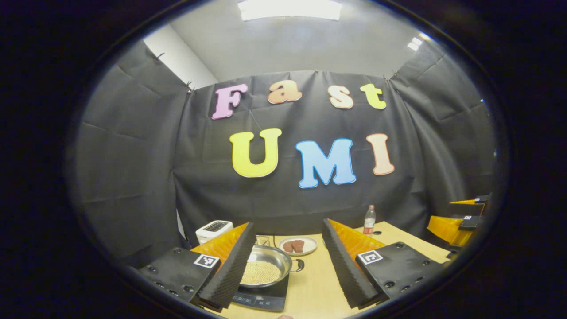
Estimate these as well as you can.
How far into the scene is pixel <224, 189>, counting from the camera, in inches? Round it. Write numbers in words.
thirty-six inches
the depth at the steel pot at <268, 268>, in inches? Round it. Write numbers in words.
sixteen inches
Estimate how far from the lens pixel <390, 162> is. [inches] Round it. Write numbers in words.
thirty-three inches
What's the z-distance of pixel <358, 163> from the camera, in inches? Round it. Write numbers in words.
thirty-five inches
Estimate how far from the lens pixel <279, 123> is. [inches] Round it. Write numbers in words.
thirty-nine inches
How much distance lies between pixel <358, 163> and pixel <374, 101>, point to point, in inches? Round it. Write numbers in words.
twenty-eight inches
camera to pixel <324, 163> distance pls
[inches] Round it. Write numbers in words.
thirty-six inches
